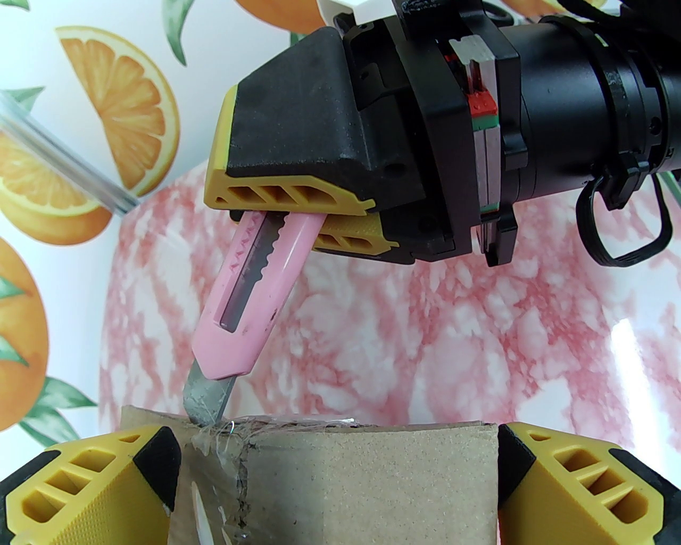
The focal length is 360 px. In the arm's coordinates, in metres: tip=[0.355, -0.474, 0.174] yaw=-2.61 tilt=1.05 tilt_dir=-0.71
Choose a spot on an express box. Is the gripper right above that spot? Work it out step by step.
Express box: pixel (346, 479)
Spot straight below the gripper: (312, 439)
Error right in the image ≈ 0.017 m
Error up in the image ≈ -0.010 m
Image right, in the arm's axes = (cos(yaw), sin(yaw)) = (cos(-2.61), sin(-2.61)) = (-0.862, -0.507)
Image up, in the arm's axes = (-sin(yaw), cos(yaw)) = (0.507, -0.862)
Move = error right × image right + error up × image up = 0.017 × (-0.862, -0.507) + (-0.010) × (0.507, -0.862) = (-0.020, 0.000) m
Target = tip + move = (0.355, -0.474) + (-0.020, 0.000) = (0.335, -0.474) m
Length of the move = √((-0.020)² + 0.000²) = 0.02000 m
Lined up (within 0.02 m)? 0.02000 ≥ 0.02, so no
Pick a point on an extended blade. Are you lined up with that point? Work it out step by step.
Extended blade: pixel (205, 393)
Spot straight below the gripper: (312, 439)
Error right in the image ≈ -0.036 m
Error up in the image ≈ 0.014 m
Image right, in the arm's axes = (cos(yaw), sin(yaw)) = (cos(-2.61), sin(-2.61)) = (-0.862, -0.507)
Image up, in the arm's axes = (-sin(yaw), cos(yaw)) = (0.507, -0.862)
Move = error right × image right + error up × image up = -0.036 × (-0.862, -0.507) + 0.014 × (0.507, -0.862) = (0.038, 0.006) m
Target = tip + move = (0.355, -0.474) + (0.038, 0.006) = (0.393, -0.468) m
Length of the move = √(0.038² + 0.006²) = 0.038 m
Lined up (within 0.02 m)? 0.038 ≥ 0.02, so no
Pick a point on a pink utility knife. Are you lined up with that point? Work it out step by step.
Pink utility knife: pixel (249, 298)
Spot straight below the gripper: (312, 439)
Error right in the image ≈ -0.015 m
Error up in the image ≈ 0.042 m
Image right, in the arm's axes = (cos(yaw), sin(yaw)) = (cos(-2.61), sin(-2.61)) = (-0.862, -0.507)
Image up, in the arm's axes = (-sin(yaw), cos(yaw)) = (0.507, -0.862)
Move = error right × image right + error up × image up = -0.015 × (-0.862, -0.507) + 0.042 × (0.507, -0.862) = (0.034, -0.029) m
Target = tip + move = (0.355, -0.474) + (0.034, -0.029) = (0.389, -0.503) m
Length of the move = √(0.034² + (-0.029)²) = 0.045 m
Lined up (within 0.02 m)? 0.045 ≥ 0.02, so no
